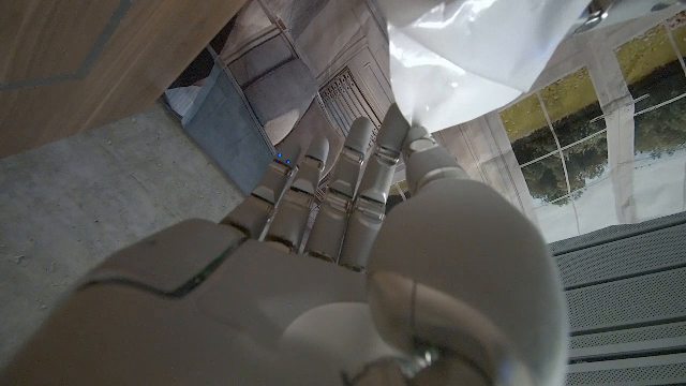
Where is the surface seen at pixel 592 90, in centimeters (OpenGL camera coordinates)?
(46.4, 19.4, -45.2)

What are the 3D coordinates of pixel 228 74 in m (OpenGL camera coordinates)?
(-0.289, 0.286, -0.581)

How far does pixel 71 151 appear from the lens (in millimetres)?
481

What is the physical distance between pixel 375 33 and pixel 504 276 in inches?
21.43

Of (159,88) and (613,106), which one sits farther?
(159,88)

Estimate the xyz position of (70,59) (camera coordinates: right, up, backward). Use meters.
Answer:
(-0.360, 0.170, -0.310)

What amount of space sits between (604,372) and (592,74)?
3.791ft

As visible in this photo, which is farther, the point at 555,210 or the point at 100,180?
the point at 555,210

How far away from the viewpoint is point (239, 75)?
1.878 ft

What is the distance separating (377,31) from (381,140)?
0.456 metres

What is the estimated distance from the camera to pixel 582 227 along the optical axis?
0.606 metres

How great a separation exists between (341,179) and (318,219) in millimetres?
26

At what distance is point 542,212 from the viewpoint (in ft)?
1.940

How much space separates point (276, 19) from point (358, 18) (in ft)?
0.586

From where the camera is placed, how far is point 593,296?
1104 mm

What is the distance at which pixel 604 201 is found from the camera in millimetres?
559

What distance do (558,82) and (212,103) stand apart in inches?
31.08

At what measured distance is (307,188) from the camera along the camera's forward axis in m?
0.134

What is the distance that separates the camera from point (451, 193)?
0.062 metres

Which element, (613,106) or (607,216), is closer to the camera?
(613,106)

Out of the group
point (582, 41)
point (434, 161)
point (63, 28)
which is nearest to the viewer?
point (434, 161)

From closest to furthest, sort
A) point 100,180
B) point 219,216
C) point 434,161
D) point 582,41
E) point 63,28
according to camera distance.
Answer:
point 434,161, point 63,28, point 582,41, point 100,180, point 219,216

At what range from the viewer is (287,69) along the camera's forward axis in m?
0.557
